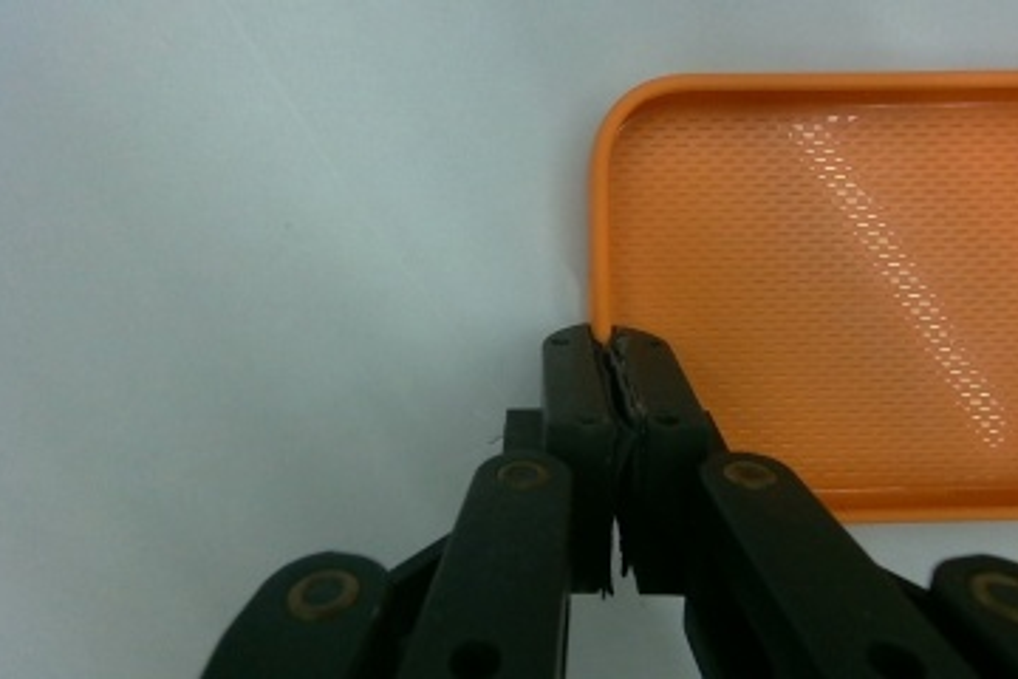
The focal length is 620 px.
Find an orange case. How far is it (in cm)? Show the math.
Position in the image: (872, 233)
Edges: (869, 74), (869, 519)
Span in the image = 519 - 74 = 445 px
True span: about 7.6 cm
Depth = focal length * true span / span in the image = 620 * 7.6 / 445 = 10.6 cm
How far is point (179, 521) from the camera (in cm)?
11.2
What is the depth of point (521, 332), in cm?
11.0
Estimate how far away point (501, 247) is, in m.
0.11
